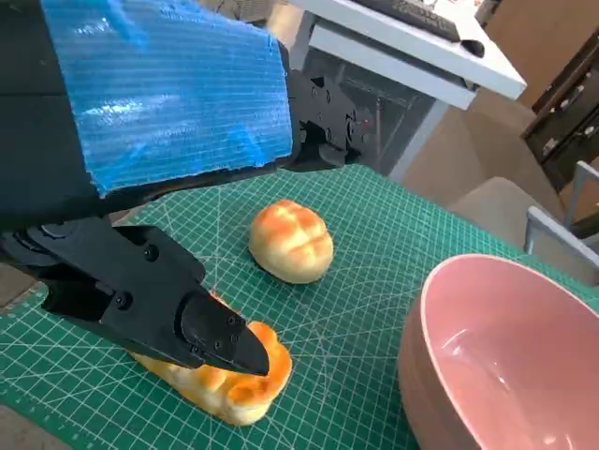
Input: Determine whether the round bun is narrower than 50 millimetres. Return a boolean.
Output: False
Input: What's the distance from my viewpoint to the long toasted loaf (mm)? Number only.
Output: 214
Input: what is distance of the round bun to the camera
Measure in mm. Number only.
Output: 306
